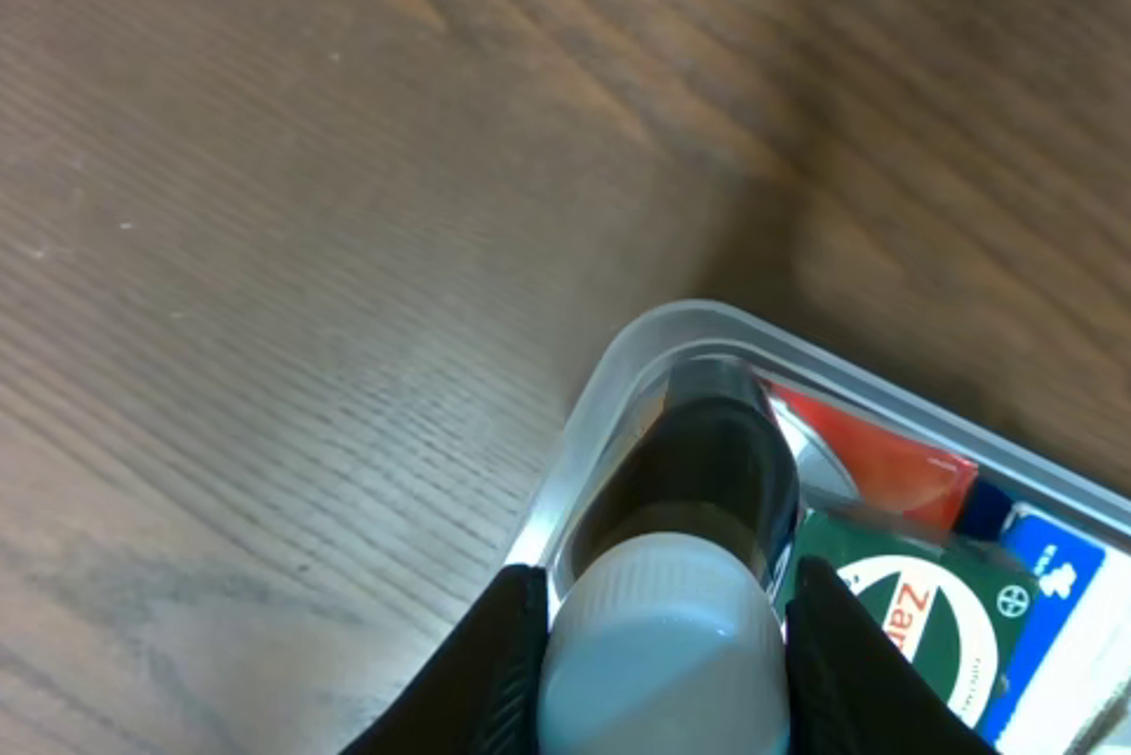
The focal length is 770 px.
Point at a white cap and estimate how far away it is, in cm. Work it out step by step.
Location: (664, 673)
Opposite edges: (551, 643), (781, 643)
Apparent span = 781 - 551 = 230 px
Real span ~ 2.3 cm
Depth = focal length * real span / apparent span = 770 * 2.3 / 230 = 7.7 cm
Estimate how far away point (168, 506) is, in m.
0.25
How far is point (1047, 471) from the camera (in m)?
0.24
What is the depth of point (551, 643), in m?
0.08
